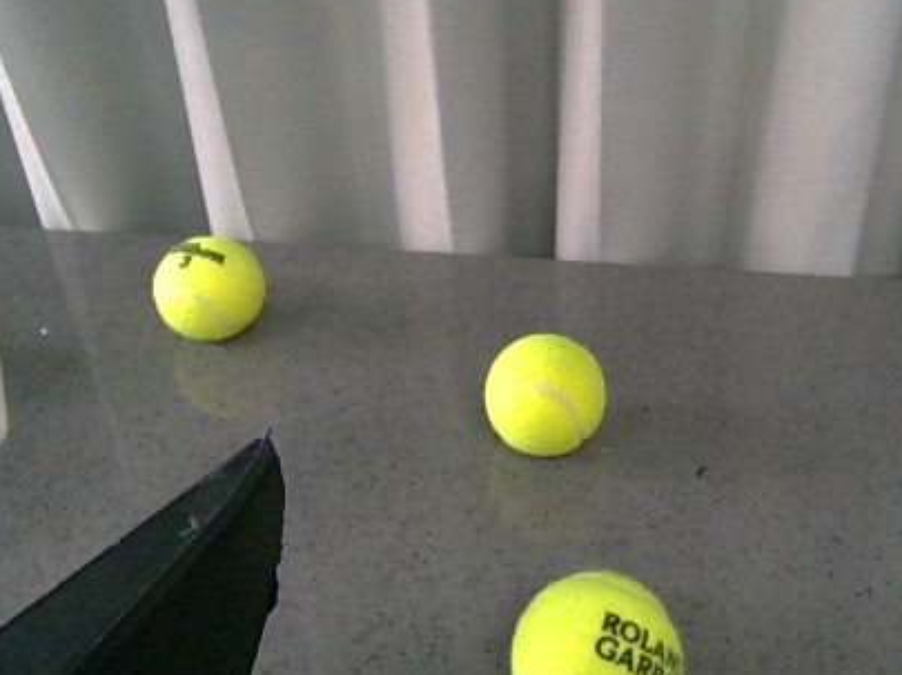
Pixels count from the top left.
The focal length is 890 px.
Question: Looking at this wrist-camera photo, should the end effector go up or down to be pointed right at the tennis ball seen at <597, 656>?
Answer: Down

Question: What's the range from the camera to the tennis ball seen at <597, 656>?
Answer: 32.8 centimeters

